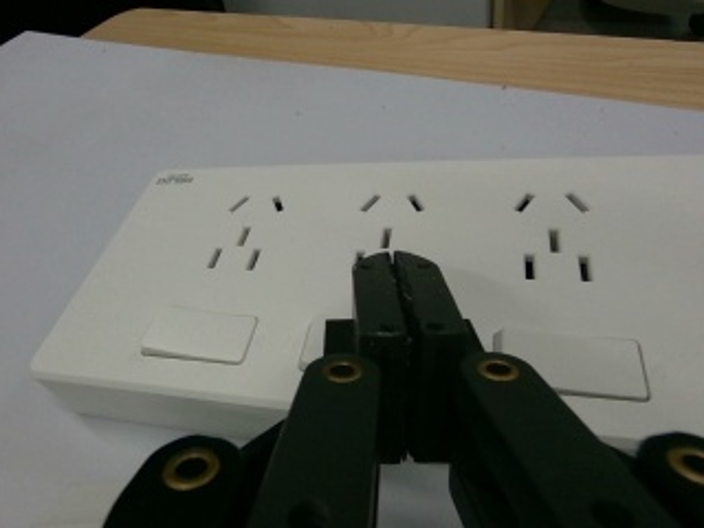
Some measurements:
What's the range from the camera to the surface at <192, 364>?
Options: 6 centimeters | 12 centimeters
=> 12 centimeters
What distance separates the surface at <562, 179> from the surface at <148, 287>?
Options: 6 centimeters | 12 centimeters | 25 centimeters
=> 12 centimeters
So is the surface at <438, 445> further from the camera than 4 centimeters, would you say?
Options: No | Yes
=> Yes
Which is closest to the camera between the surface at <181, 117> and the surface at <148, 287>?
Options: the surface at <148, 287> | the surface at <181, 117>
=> the surface at <148, 287>
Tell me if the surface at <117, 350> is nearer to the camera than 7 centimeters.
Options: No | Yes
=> No
